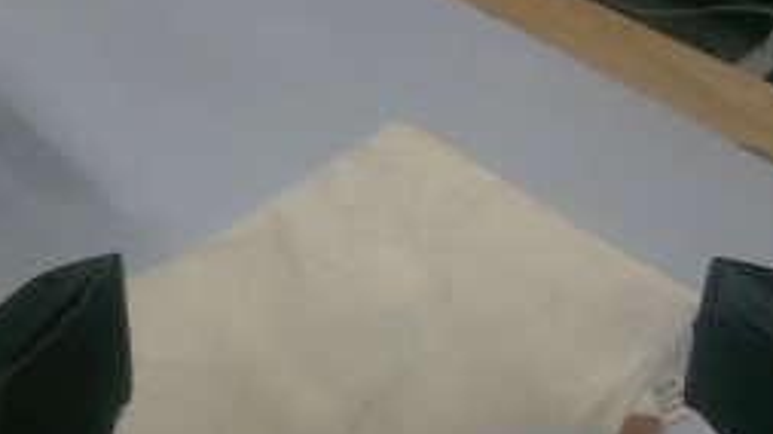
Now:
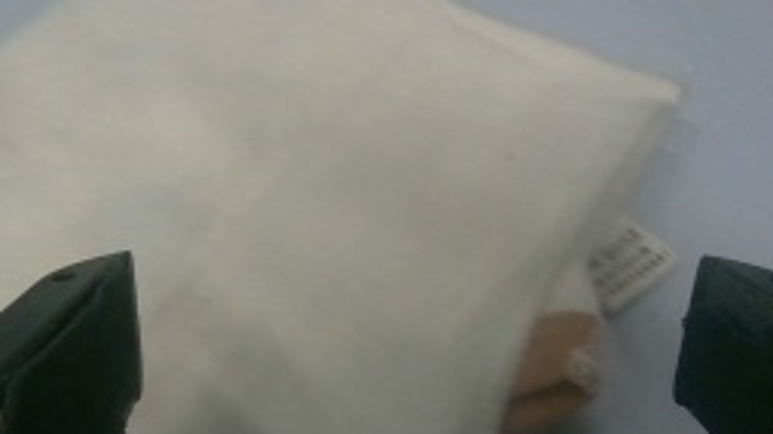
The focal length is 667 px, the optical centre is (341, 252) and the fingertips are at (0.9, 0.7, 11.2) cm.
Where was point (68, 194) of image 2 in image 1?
[333, 299]
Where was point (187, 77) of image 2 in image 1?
[403, 238]
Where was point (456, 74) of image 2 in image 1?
[572, 266]
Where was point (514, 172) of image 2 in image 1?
[610, 332]
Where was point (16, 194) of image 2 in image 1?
[300, 295]
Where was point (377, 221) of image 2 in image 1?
[527, 347]
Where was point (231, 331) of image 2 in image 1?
[441, 400]
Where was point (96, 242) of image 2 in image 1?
[351, 335]
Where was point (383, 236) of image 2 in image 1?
[531, 357]
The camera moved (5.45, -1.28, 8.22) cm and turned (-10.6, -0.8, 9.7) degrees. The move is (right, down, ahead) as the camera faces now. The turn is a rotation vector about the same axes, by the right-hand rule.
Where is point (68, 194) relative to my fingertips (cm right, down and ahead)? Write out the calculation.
Match in image 1: (333, 299)
Lens distortion: small
With the camera's turn undone = (333, 299) rotated by (10.6, 0.8, -9.7) degrees = (340, 176)
Disparity in x = 340 - 68 = 272 px
Pixels from centre = 340 - 341 = -1 px
Depth = (focal length * move right - pixels from centre * move ahead) / disparity = (667 * 5.45 - (-1) * 8.22) / 272 = (3635.15 - (-8.22)) / 272 = 3643.37 / 272 = 13.4 cm
Right of the camera = (x - centre x) * depth / focal length = (68 - 341) * 13.4 / 667 = -5.5 cm
Down from the camera = (y - centre y) * depth / focal length = (194 - 252) * 13.4 / 667 = -1.2 cm
From the fingertips = (right, down, depth) - fingertips = (-5.5, -1.2, 13.4) - (0.9, 0.7, 11.2) = (-6.4, -1.9, 2.2) cm
Between the fingers? no
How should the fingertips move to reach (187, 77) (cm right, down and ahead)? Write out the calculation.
Match in image 1: (403, 238)
Lens distortion: small
With the camera's turn undone = (403, 238) rotated by (10.6, 0.8, -9.7) degrees = (400, 102)
Disparity in x = 400 - 187 = 213 px
Pixels from centre = 400 - 341 = 59 px
Depth = (focal length * move right - pixels from centre * move ahead) / disparity = (667 * 5.45 - 59 * 8.22) / 213 = (3635.15 - 484.98) / 213 = 3150.17 / 213 = 14.8 cm
Right of the camera = (x - centre x) * depth / focal length = (187 - 341) * 14.8 / 667 = -3.4 cm
Down from the camera = (y - centre y) * depth / focal length = (77 - 252) * 14.8 / 667 = -3.9 cm
From the fingertips = (right, down, depth) - fingertips = (-3.4, -3.9, 14.8) - (0.9, 0.7, 11.2) = (-4.3, -4.6, 3.6) cm
Between the fingers? no
